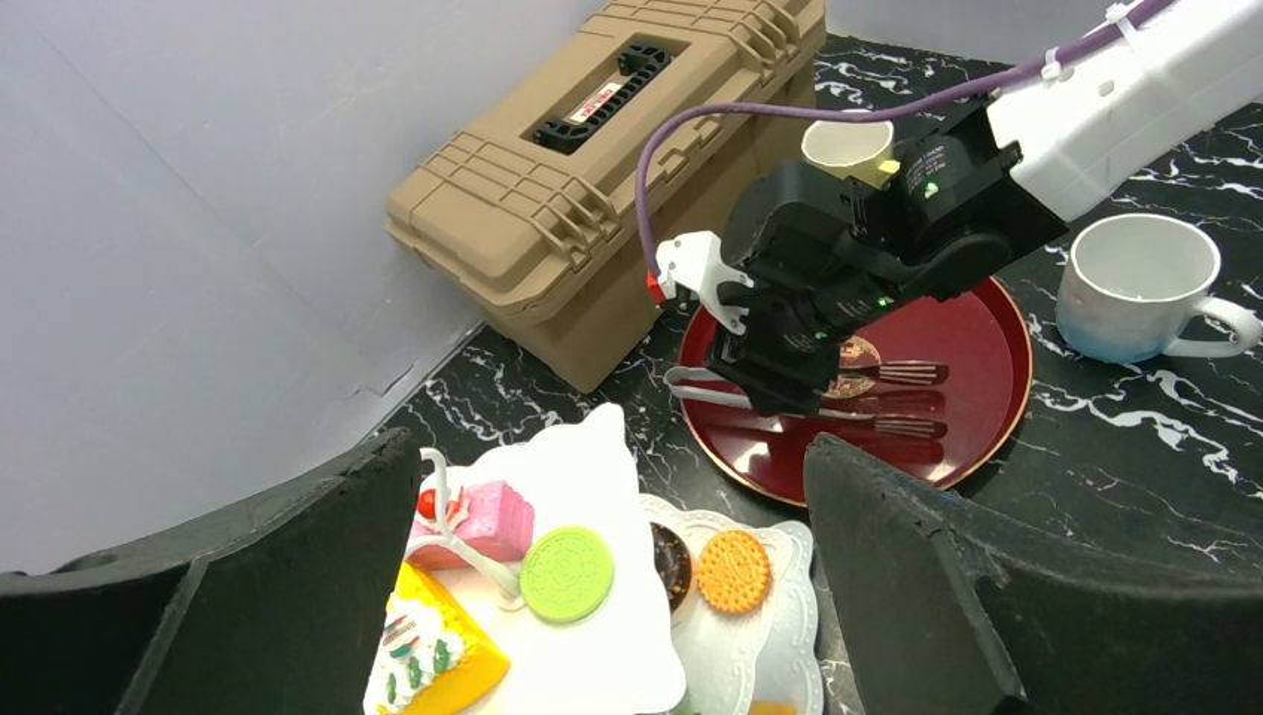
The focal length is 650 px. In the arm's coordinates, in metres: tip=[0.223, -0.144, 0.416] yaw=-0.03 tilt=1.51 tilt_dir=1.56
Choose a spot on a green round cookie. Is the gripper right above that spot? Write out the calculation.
Green round cookie: at (568, 565)
Spot straight below the gripper: (761, 668)
Offset right in the picture ≈ -0.069 m
Offset up in the picture ≈ 0.025 m
Picture right, in the arm's axes = (cos(yaw), sin(yaw)) = (cos(-0.03), sin(-0.03)) = (1.000, -0.030)
Picture up, in the arm's axes = (-sin(yaw), cos(yaw)) = (0.030, 1.000)
Move = offset right × picture right + offset up × picture up = -0.069 × (1.000, -0.030) + 0.025 × (0.030, 1.000) = (-0.068, 0.027) m
Goal = tip + move = (0.223, -0.144) + (-0.068, 0.027) = (0.155, -0.117) m
Length of the move = √((-0.068)² + 0.027²) = 0.073 m
Lined up (within 0.02 m)? 0.073 ≥ 0.02, so no
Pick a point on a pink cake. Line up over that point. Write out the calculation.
Pink cake: at (493, 513)
Spot straight below the gripper: (761, 668)
Offset right in the picture ≈ -0.097 m
Offset up in the picture ≈ 0.045 m
Picture right, in the arm's axes = (cos(yaw), sin(yaw)) = (cos(-0.03), sin(-0.03)) = (1.000, -0.030)
Picture up, in the arm's axes = (-sin(yaw), cos(yaw)) = (0.030, 1.000)
Move = offset right × picture right + offset up × picture up = -0.097 × (1.000, -0.030) + 0.045 × (0.030, 1.000) = (-0.096, 0.048) m
Goal = tip + move = (0.223, -0.144) + (-0.096, 0.048) = (0.127, -0.096) m
Length of the move = √((-0.096)² + 0.048²) = 0.107 m
Lined up before moving (within 0.02 m)? 0.107 ≥ 0.02, so no
